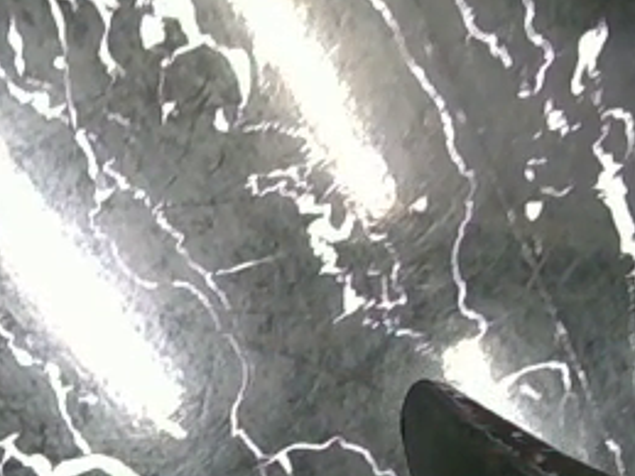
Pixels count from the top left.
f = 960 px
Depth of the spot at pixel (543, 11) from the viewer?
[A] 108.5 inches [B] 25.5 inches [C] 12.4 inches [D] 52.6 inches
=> C
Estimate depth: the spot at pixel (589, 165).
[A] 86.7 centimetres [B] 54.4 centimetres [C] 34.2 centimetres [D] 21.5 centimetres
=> C
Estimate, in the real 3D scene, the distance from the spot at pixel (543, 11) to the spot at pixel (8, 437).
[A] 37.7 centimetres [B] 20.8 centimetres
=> B
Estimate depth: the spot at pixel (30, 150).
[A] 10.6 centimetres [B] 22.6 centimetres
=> B
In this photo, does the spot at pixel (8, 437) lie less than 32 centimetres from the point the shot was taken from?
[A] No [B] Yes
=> B
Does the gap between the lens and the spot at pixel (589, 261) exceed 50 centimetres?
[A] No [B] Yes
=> A
